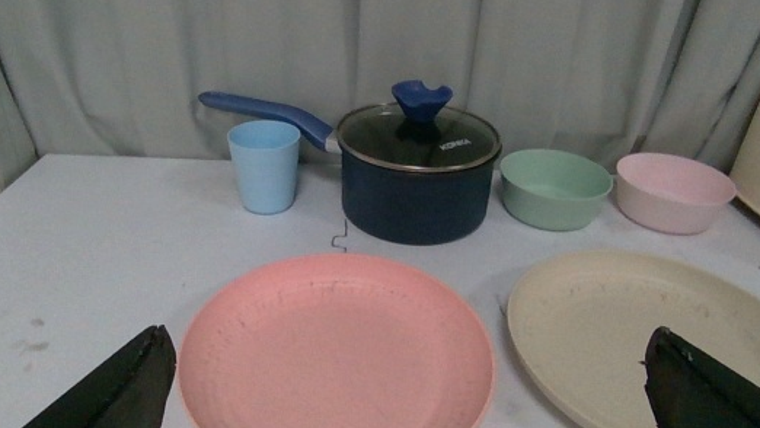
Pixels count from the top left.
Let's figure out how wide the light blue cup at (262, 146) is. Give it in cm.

6.3 cm

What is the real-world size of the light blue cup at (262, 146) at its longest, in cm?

10.2 cm

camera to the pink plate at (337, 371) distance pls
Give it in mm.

435 mm

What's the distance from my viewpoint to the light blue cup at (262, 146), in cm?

64.1 cm

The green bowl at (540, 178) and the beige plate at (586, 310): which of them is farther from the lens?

the green bowl

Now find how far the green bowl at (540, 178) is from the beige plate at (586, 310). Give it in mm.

227 mm

